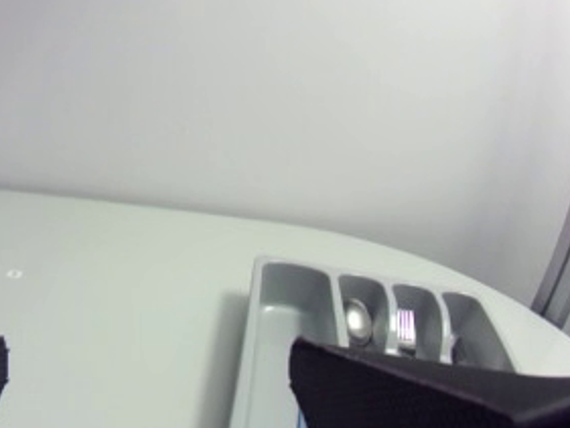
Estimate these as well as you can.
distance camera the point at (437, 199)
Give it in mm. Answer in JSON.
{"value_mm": 823}
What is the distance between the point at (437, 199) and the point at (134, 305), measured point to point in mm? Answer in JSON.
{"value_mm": 580}
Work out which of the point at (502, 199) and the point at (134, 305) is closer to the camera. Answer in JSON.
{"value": "point at (134, 305)"}
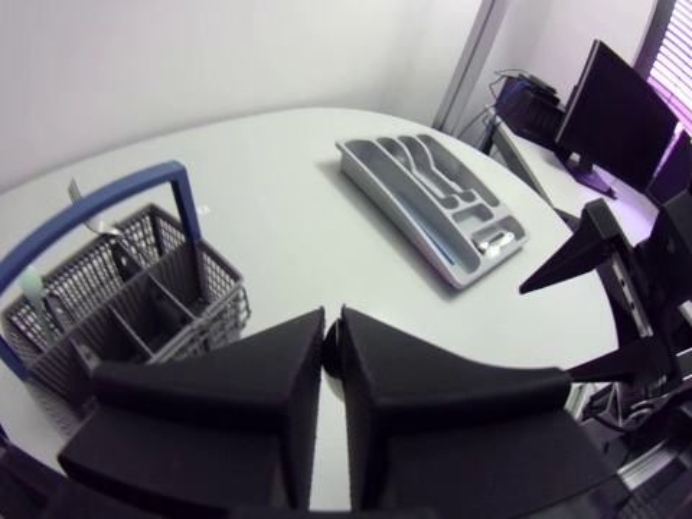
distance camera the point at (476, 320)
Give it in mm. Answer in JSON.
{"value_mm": 472}
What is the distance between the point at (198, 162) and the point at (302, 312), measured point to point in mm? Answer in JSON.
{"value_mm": 359}
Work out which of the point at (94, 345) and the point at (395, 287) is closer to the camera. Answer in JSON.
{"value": "point at (94, 345)"}
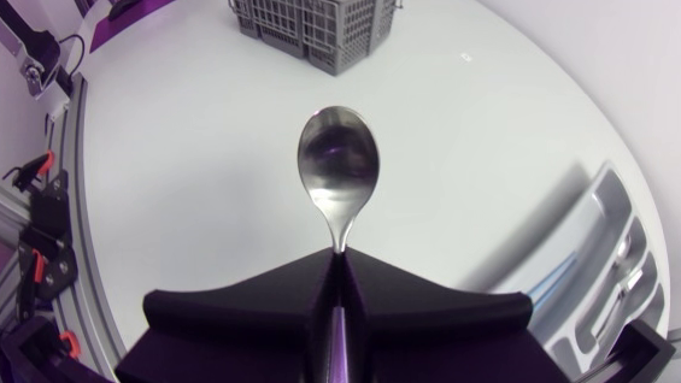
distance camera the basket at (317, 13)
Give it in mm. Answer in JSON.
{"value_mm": 255}
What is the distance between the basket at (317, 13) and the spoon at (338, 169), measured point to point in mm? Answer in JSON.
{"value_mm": 242}
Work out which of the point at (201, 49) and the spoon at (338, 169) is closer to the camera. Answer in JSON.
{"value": "spoon at (338, 169)"}
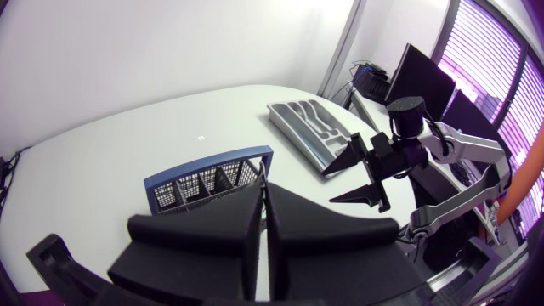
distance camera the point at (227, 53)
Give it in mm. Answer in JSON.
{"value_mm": 768}
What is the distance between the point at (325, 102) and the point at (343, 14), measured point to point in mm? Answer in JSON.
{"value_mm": 692}
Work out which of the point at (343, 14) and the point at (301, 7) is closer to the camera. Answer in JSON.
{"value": "point at (301, 7)"}
